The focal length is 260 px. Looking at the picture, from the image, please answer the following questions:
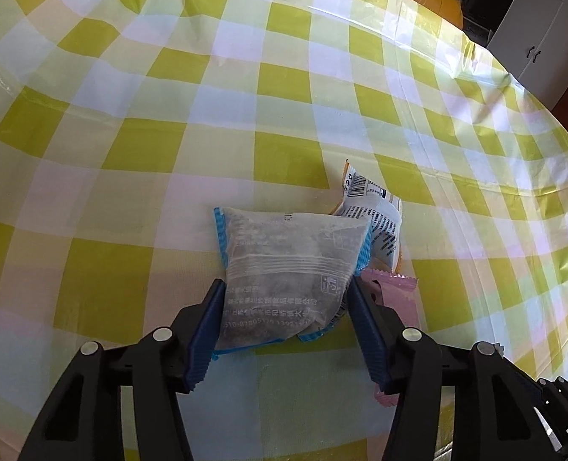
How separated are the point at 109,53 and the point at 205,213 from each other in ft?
0.664

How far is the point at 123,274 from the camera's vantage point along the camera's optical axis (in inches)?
4.77

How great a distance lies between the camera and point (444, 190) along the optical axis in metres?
0.235

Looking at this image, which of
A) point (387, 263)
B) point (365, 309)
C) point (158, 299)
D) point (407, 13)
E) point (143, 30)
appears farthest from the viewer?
point (407, 13)

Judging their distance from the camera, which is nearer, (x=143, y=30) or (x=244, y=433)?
(x=244, y=433)

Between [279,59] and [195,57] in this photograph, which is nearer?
[195,57]

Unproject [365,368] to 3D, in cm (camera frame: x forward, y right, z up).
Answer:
(12.6, 4.5, -7.8)

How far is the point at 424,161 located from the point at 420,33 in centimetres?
25.5

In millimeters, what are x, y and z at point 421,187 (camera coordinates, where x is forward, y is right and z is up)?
(225, 132, 41)

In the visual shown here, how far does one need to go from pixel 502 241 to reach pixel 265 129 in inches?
11.33

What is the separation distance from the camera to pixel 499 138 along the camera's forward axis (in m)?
0.307

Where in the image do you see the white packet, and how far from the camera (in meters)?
(372, 209), 0.153 meters

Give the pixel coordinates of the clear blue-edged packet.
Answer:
(287, 277)

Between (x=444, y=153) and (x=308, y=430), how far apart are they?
1.050 ft

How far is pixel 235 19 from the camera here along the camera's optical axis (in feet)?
0.755

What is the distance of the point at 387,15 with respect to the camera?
27.2 cm

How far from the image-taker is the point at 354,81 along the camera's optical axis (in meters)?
0.271

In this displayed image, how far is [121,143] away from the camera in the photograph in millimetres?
161

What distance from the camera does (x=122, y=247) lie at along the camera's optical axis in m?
0.128
